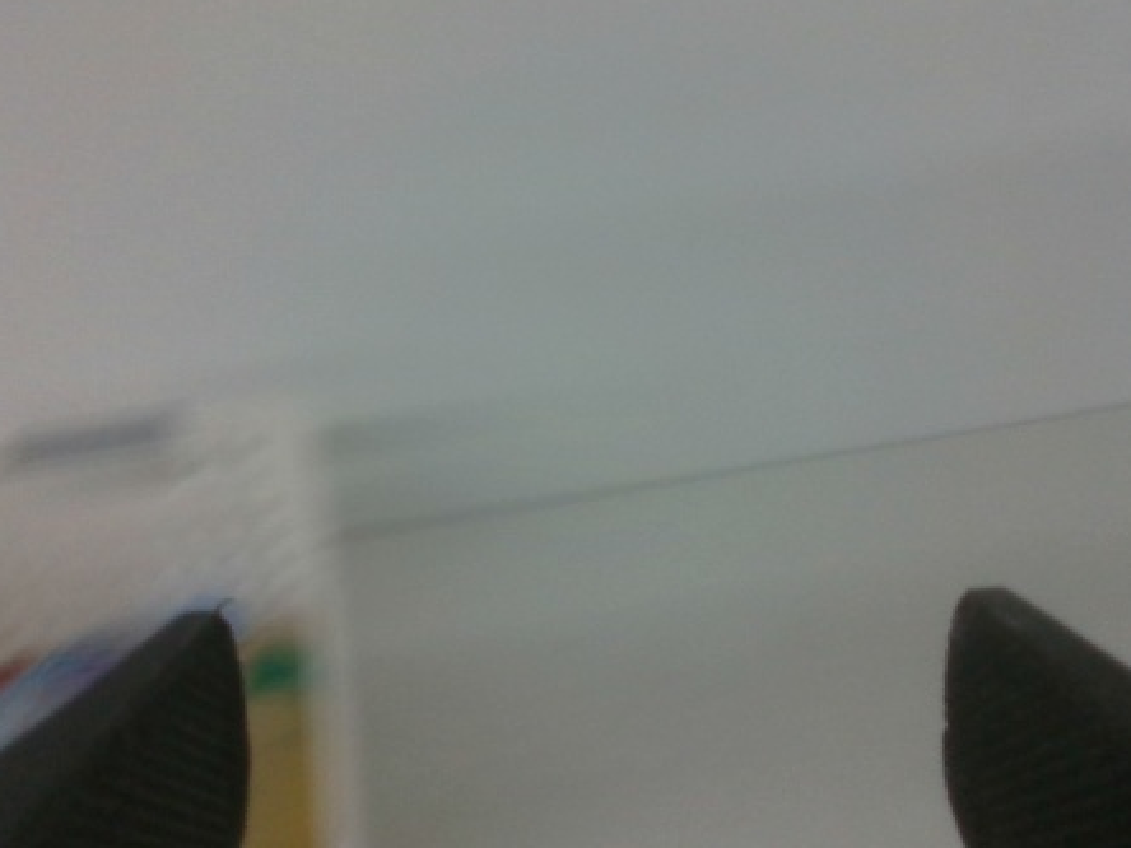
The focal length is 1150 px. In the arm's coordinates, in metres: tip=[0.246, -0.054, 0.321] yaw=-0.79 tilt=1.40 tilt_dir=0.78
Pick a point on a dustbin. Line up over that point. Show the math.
Dustbin: at (100, 543)
Spot straight below the gripper: below the picture
Error right in the picture ≈ -0.215 m
Error up in the picture ≈ 0.316 m
Picture right, in the arm's axes = (cos(yaw), sin(yaw)) = (cos(-0.79), sin(-0.79)) = (0.704, -0.710)
Picture up, in the arm's axes = (-sin(yaw), cos(yaw)) = (0.710, 0.704)
Move = error right · picture right + error up · picture up = -0.215 · (0.704, -0.710) + 0.316 · (0.710, 0.704) = (0.073, 0.375) m
Goal = tip + move = (0.246, -0.054) + (0.073, 0.375) = (0.319, 0.321) m
Distance to move = √(0.073² + 0.375²) = 0.382 m
Lined up before the move (within 0.02 m)? 0.382 ≥ 0.02, so no
